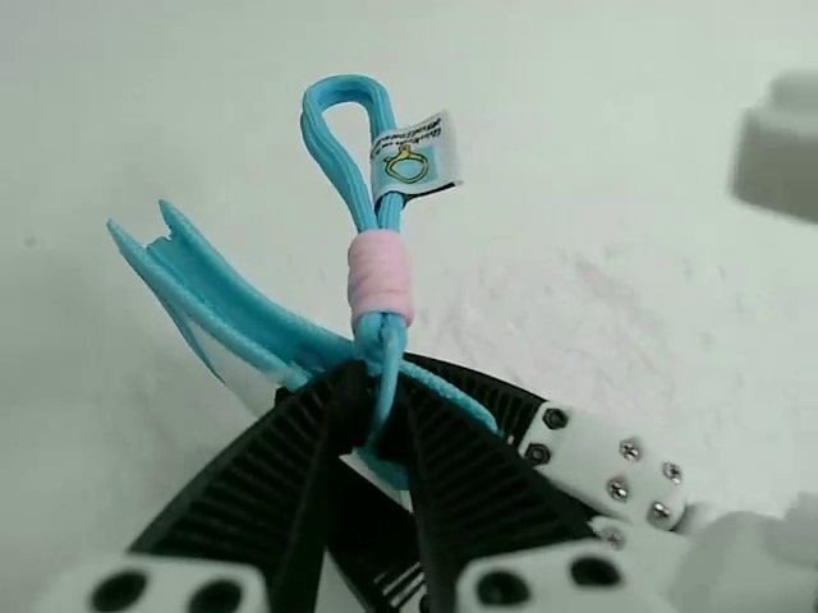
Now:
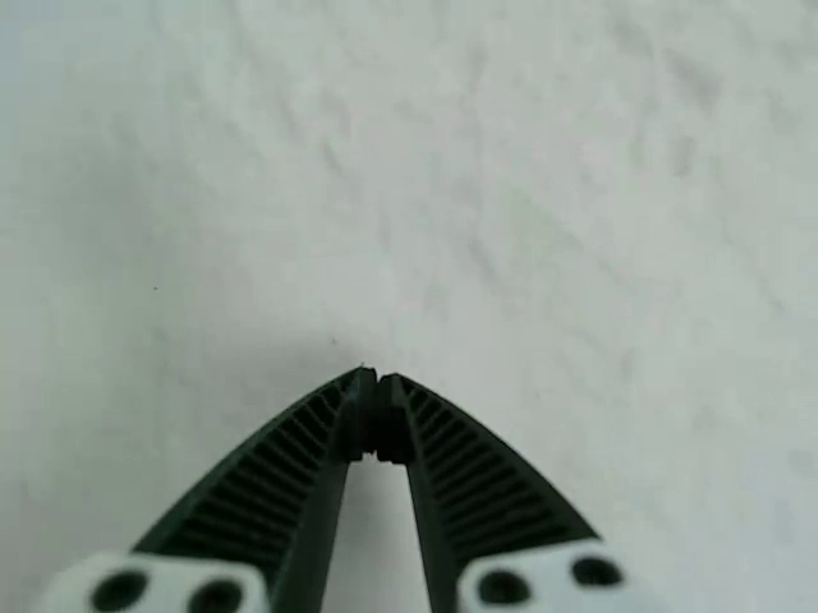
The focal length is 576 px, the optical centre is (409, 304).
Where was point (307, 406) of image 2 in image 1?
on the gripper
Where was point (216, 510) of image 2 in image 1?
on the gripper
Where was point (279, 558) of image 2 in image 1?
on the gripper
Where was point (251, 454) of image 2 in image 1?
on the gripper
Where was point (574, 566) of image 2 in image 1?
on the gripper
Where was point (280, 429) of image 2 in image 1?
on the gripper
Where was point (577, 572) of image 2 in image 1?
on the gripper
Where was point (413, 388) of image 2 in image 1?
on the gripper
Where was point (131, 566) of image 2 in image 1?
on the gripper
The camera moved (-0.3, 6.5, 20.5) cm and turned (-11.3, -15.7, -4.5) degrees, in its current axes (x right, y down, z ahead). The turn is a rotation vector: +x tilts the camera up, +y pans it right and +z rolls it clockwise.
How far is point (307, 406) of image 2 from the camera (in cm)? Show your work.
Same point in image 1: it moves with the camera, so can't triangulate
Depth ~ 11.8 cm
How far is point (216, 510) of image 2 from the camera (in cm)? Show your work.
Same point in image 1: it moves with the camera, so can't triangulate
Depth ~ 9.0 cm
